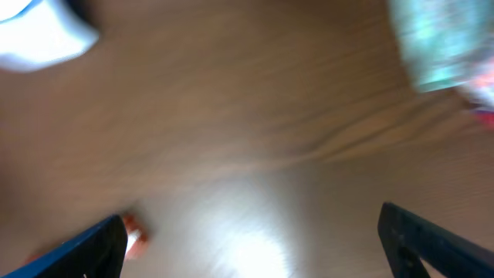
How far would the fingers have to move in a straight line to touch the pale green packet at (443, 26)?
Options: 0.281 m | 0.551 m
0.281 m
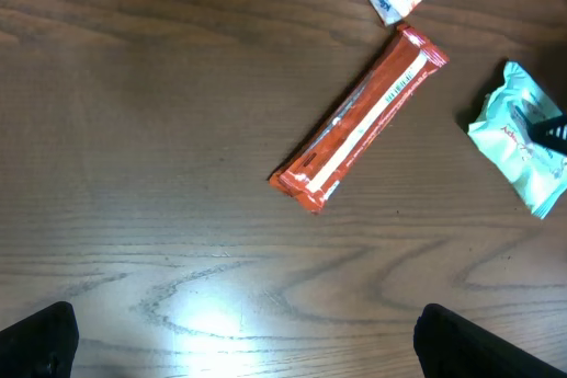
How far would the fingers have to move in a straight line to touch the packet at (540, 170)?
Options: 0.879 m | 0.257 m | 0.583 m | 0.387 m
0.387 m
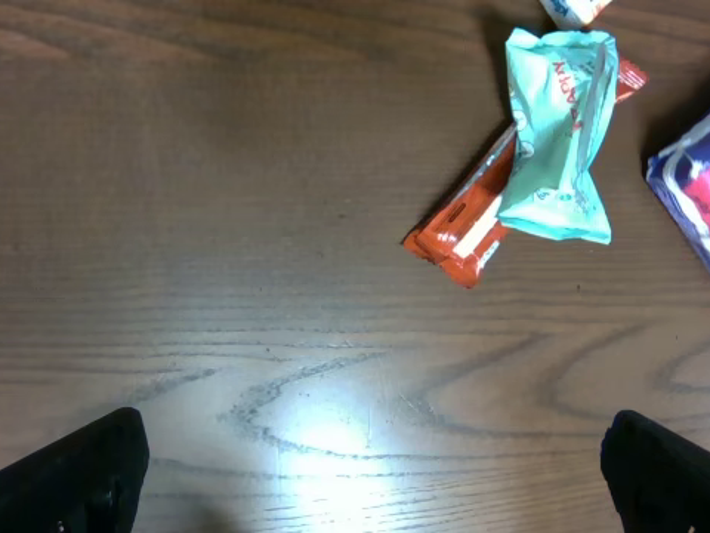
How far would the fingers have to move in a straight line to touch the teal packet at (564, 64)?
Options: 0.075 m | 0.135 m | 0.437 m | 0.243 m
0.243 m
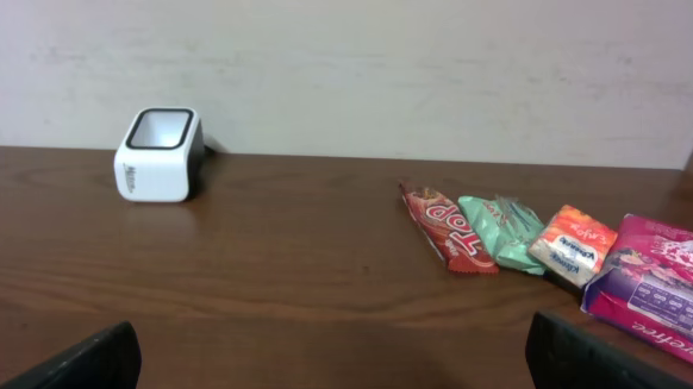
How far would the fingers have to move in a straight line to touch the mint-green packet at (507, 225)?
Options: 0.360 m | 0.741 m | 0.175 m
0.360 m
